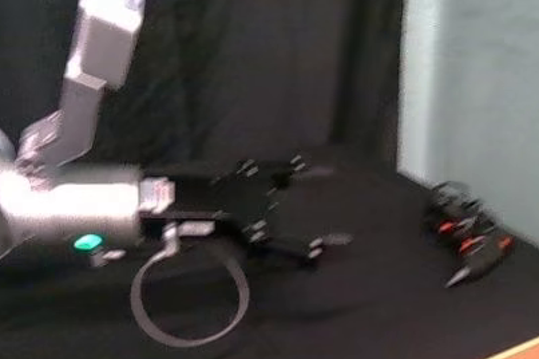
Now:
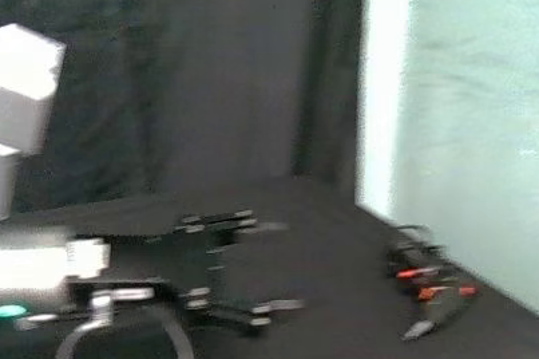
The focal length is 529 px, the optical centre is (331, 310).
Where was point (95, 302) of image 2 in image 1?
[164, 234]
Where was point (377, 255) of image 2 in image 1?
[417, 213]
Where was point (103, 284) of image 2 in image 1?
[171, 219]
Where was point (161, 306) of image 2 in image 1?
[221, 242]
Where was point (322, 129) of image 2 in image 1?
[360, 99]
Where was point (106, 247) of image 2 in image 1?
[172, 185]
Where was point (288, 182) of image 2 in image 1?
[328, 150]
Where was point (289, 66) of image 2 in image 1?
[329, 36]
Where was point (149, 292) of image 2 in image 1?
[211, 227]
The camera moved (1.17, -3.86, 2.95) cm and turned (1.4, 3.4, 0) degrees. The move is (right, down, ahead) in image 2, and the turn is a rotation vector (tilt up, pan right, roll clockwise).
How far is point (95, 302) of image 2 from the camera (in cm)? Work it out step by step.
Match in image 1: (164, 234)
Lens distortion: small
Without the rotation = (164, 234) rotated by (-1.4, -3.4, 0) degrees = (129, 246)
Disparity in y = 246 - 302 = -56 px
Pixels from centre = 246 - 310 = -64 px
Depth = (focal length · move down - pixels from centre · move ahead) / disparity = (529 · (-3.86) - (-64) · 2.95) / (-56) = (-2041.94 - (-188.8)) / (-56) = -1853.14 / (-56) = 33.1 cm
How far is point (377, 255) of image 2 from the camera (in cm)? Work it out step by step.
Match in image 1: (417, 213)
Lens distortion: small
Without the rotation = (417, 213) rotated by (-1.4, -3.4, 0) degrees = (385, 227)
Disparity in y = 227 - 255 = -28 px
Pixels from centre = 227 - 310 = -83 px
Depth = (focal length · move down - pixels from centre · move ahead) / disparity = (529 · (-3.86) - (-83) · 2.95) / (-28) = (-2041.94 - (-244.85)) / (-28) = -1797.09 / (-28) = 64.2 cm
